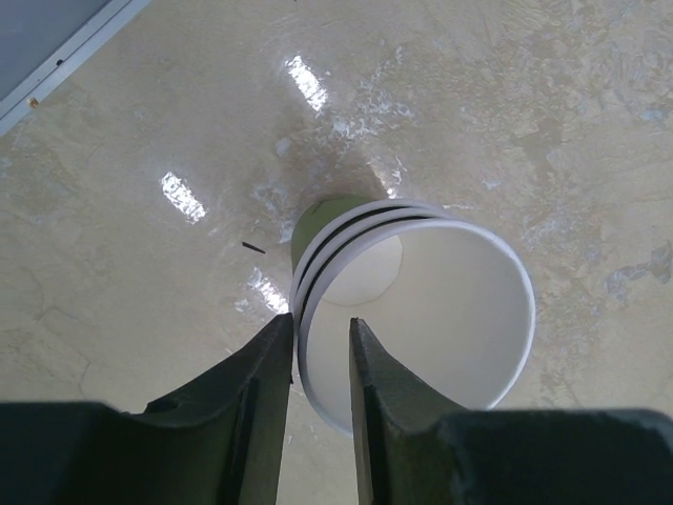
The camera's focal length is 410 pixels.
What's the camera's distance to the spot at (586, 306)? 12.4 inches
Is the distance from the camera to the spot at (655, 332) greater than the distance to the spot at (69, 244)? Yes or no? yes
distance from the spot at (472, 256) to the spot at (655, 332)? 10.0 inches
